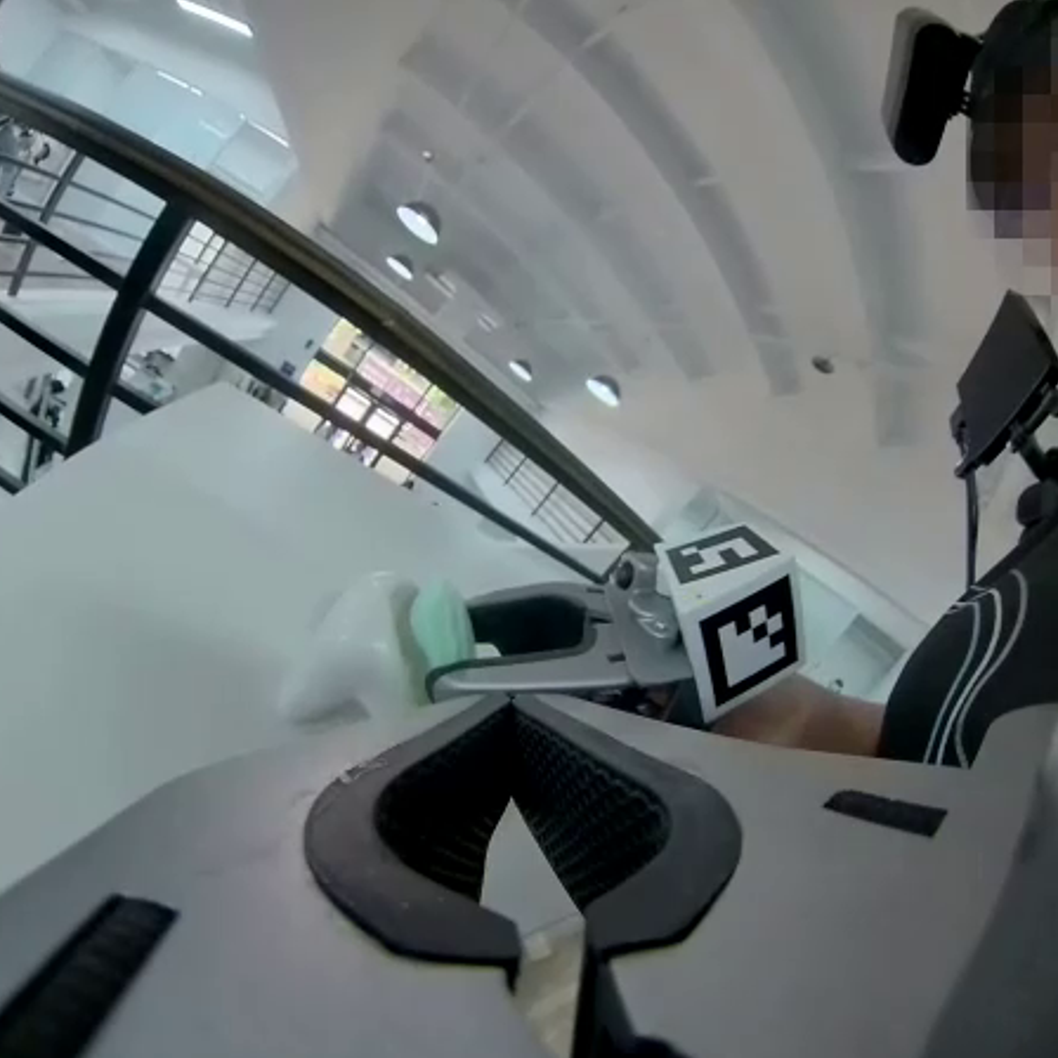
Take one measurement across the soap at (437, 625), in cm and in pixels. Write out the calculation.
True size ≈ 3.3 cm
Edges: (411, 635), (469, 614)
Size in the image = √((469 − 411)² + (635 − 614)²) = 62 px
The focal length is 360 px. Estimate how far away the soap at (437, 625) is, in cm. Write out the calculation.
Depth = focal length × true size / size in the image = 360 × 3.3 / 62 = 19.2 cm
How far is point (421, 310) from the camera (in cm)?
601.0
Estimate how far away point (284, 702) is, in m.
0.168
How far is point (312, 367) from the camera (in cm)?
578.9
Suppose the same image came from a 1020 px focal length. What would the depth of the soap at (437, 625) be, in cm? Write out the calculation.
Depth = focal length × true size / size in the image = 1020 × 3.3 / 62 = 54.3 cm
